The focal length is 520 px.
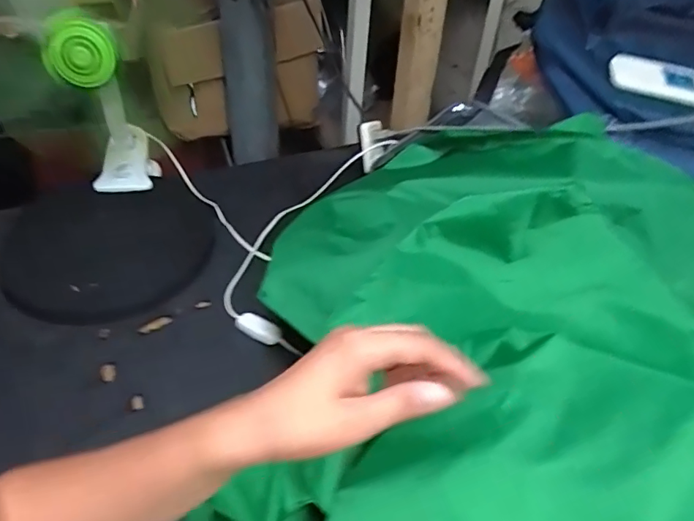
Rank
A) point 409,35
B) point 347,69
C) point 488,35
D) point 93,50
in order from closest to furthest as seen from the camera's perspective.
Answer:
point 93,50, point 409,35, point 347,69, point 488,35

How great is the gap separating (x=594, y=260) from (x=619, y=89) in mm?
257

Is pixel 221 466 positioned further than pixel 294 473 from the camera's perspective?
No

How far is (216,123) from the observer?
133.5cm

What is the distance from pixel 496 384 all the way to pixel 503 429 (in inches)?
1.41

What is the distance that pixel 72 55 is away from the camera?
0.620 m

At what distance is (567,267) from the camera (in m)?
0.516

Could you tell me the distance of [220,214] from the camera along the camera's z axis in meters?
0.776

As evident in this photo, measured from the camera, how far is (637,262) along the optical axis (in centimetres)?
51.9

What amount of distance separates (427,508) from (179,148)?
1.163 meters

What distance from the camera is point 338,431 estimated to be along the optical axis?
0.278 metres

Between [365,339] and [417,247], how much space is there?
24.3 cm

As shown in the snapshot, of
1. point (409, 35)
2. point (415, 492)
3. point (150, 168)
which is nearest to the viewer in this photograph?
point (415, 492)

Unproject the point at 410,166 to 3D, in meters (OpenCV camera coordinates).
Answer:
(0.081, -0.121, 0.670)

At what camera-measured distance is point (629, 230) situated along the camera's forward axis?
543 mm

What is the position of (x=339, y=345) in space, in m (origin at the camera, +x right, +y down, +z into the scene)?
(-0.004, 0.047, 0.287)

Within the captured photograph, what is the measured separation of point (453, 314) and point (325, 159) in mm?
528

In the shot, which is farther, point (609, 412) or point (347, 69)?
point (347, 69)

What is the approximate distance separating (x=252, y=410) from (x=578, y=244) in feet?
1.208

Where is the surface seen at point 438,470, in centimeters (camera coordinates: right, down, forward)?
(7.2, 16.6, 41.6)

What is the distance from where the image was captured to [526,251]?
52.0cm

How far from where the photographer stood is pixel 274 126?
1.396m

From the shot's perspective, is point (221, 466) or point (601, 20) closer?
point (221, 466)
